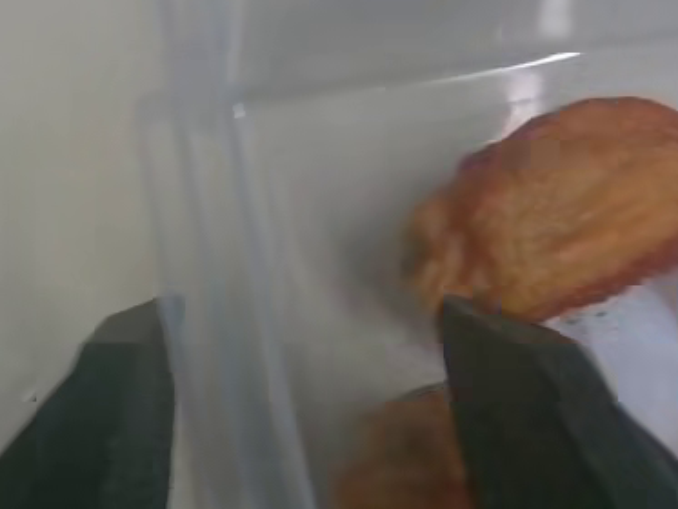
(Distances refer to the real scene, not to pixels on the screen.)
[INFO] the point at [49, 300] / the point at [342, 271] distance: 5.5 centimeters
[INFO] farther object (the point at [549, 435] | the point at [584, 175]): The point at [584, 175]
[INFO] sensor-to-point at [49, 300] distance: 13.1 centimeters
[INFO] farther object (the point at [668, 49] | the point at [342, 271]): The point at [668, 49]
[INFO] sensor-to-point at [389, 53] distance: 14.5 centimeters
